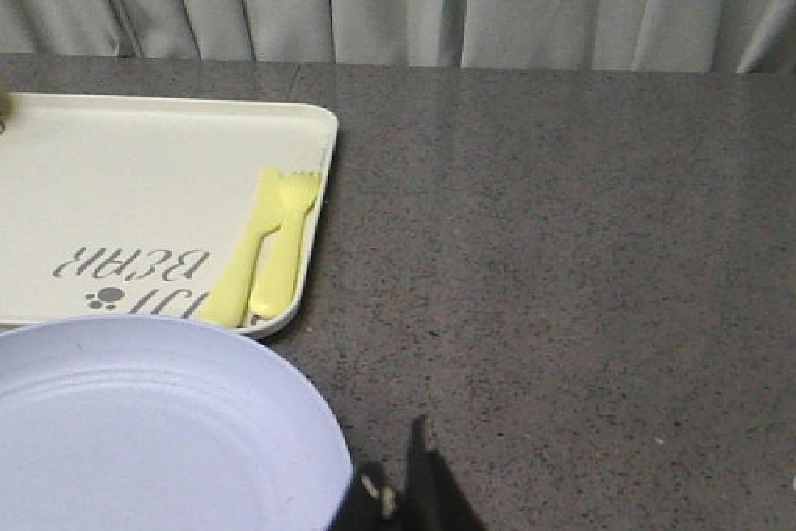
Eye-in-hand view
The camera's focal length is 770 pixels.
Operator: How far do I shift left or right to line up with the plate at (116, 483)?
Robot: left 0.119 m
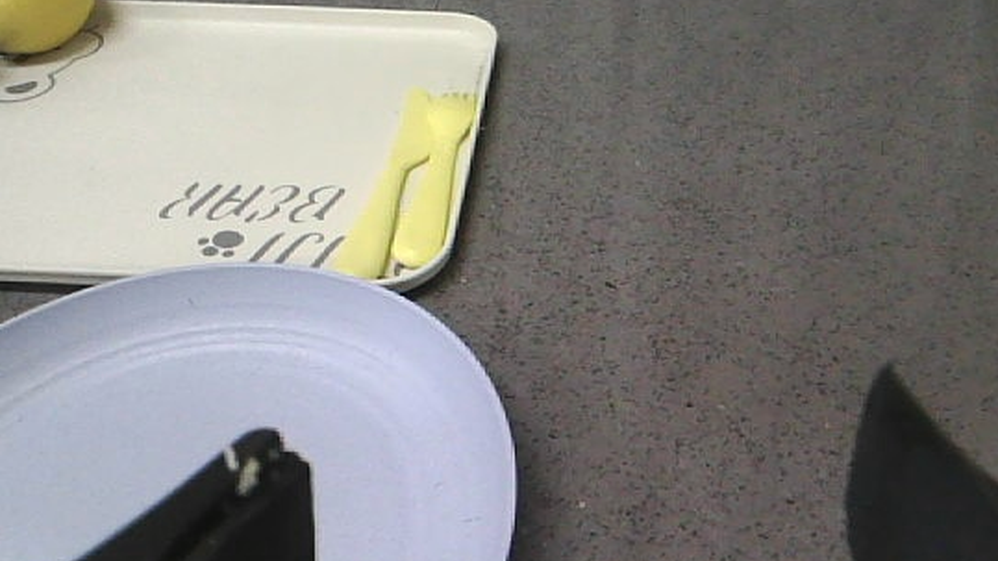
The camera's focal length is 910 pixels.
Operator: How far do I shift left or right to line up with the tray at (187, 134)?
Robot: left 0.204 m
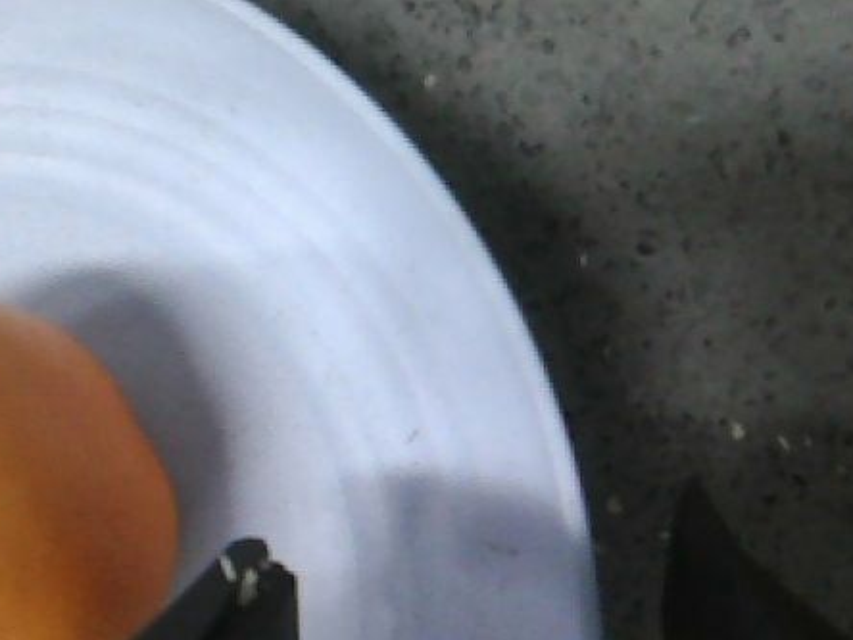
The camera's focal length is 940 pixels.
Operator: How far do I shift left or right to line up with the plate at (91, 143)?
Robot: left 0.065 m
